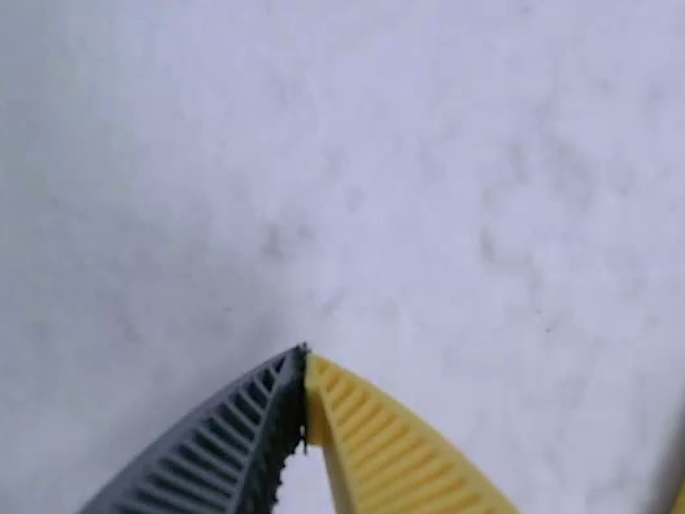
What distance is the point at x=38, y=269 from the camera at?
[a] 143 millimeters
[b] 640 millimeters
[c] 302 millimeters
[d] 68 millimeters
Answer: a
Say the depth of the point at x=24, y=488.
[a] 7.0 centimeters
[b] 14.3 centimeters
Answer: b
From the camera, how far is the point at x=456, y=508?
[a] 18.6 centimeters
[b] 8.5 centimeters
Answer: b
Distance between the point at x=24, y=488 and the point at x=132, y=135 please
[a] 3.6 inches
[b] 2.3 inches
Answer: a
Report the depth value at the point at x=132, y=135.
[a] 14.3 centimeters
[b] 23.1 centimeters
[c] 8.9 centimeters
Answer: a
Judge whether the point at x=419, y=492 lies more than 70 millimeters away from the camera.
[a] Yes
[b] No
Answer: a
